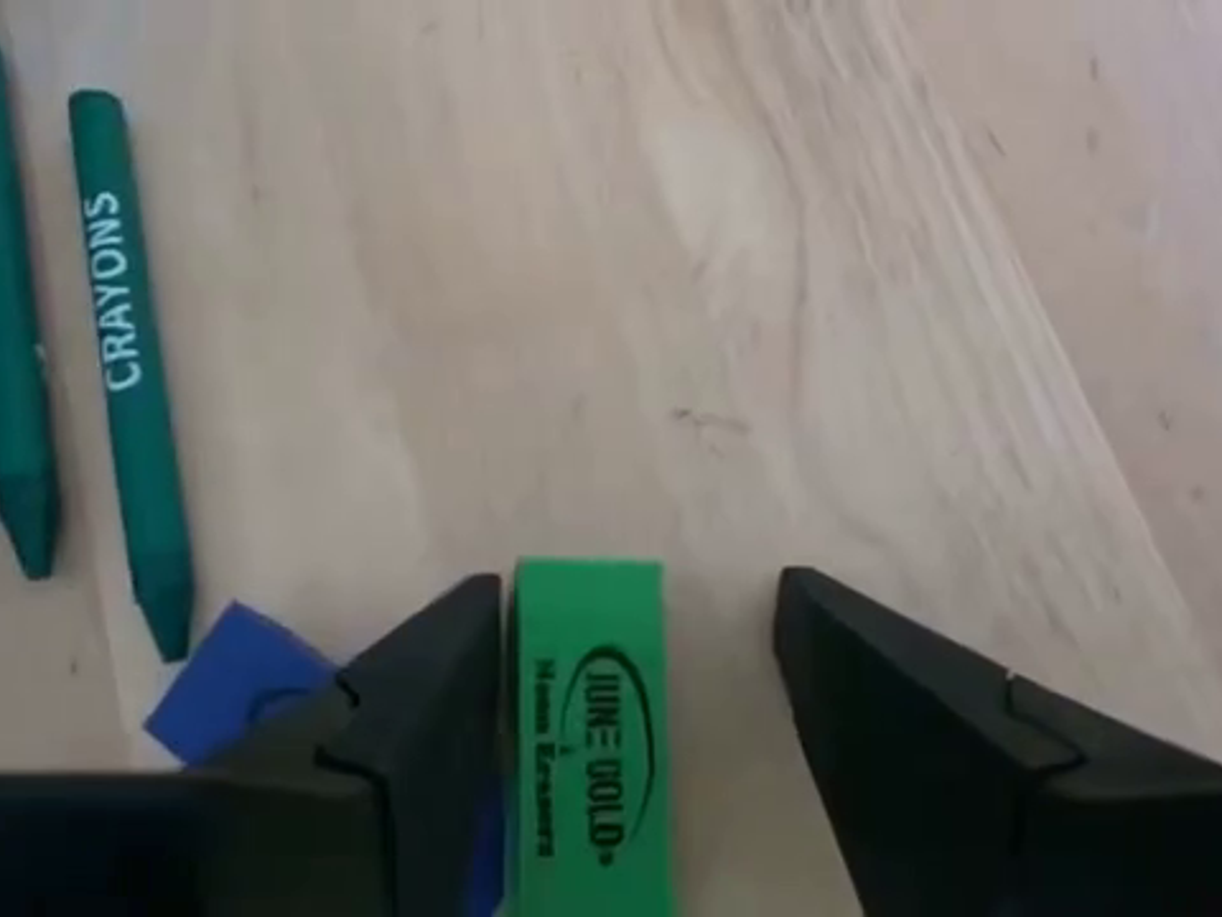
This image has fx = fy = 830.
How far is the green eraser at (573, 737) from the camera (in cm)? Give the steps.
Actual size ≈ 1.7 cm
Edges: (518, 737), (665, 737)
Size in the image = 665 - 518 = 147 px
Depth = focal length × actual size / size in the image = 830 × 1.7 / 147 = 9.6 cm
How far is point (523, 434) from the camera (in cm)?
11.0
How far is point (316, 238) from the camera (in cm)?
11.8
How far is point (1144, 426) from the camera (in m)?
0.107
